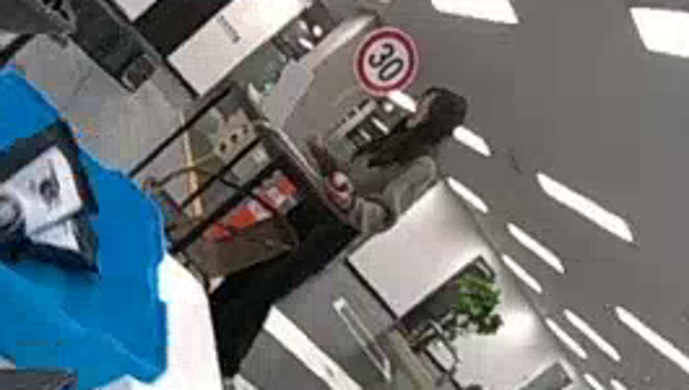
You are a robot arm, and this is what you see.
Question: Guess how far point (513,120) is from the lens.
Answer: 5.04 meters

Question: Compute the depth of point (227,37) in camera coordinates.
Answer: 7.17 meters

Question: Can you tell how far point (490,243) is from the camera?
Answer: 7.48 meters

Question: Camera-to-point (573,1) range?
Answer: 3.29 meters

